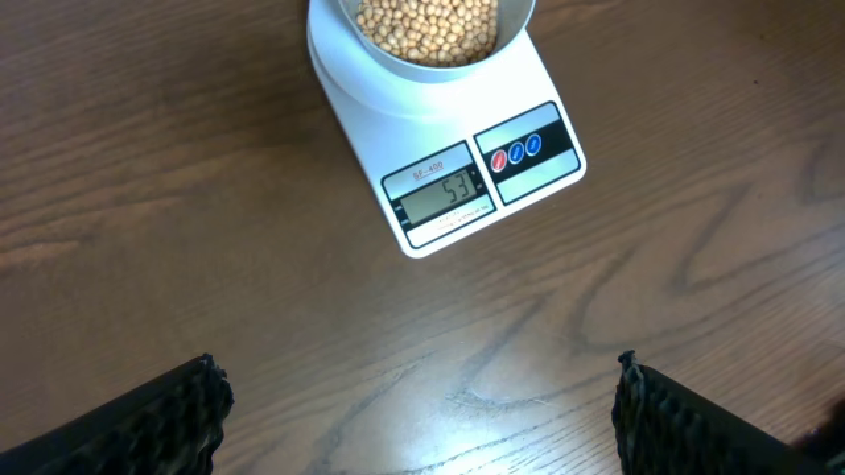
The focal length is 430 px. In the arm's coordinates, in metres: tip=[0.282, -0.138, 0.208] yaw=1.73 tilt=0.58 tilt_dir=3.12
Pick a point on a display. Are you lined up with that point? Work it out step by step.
Display: pixel (446, 191)
Where the gripper would land: (390, 317)
Offset right in the picture ≈ 0.038 m
Offset up in the picture ≈ 0.089 m
Picture right, in the arm's axes = (cos(yaw), sin(yaw)) = (cos(1.73), sin(1.73)) = (-0.159, 0.987)
Picture up, in the arm's axes = (-sin(yaw), cos(yaw)) = (-0.987, -0.159)
Move = offset right × picture right + offset up × picture up = 0.038 × (-0.159, 0.987) + 0.089 × (-0.987, -0.159) = (-0.094, 0.023) m
Target = tip + move = (0.282, -0.138) + (-0.094, 0.023) = (0.188, -0.115) m
Distance to move = √((-0.094)² + 0.023²) = 0.097 m
Lined up (within 0.02 m)? 0.097 ≥ 0.02, so no
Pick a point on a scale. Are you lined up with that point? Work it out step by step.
Scale: pixel (465, 143)
Where the gripper would land: (390, 317)
Offset right in the picture ≈ 0.049 m
Offset up in the picture ≈ 0.124 m
Picture right, in the arm's axes = (cos(yaw), sin(yaw)) = (cos(1.73), sin(1.73)) = (-0.159, 0.987)
Picture up, in the arm's axes = (-sin(yaw), cos(yaw)) = (-0.987, -0.159)
Move = offset right × picture right + offset up × picture up = 0.049 × (-0.159, 0.987) + 0.124 × (-0.987, -0.159) = (-0.130, 0.029) m
Target = tip + move = (0.282, -0.138) + (-0.130, 0.029) = (0.152, -0.109) m
Distance to move = √((-0.130)² + 0.029²) = 0.133 m
Lined up (within 0.02 m)? 0.133 ≥ 0.02, so no
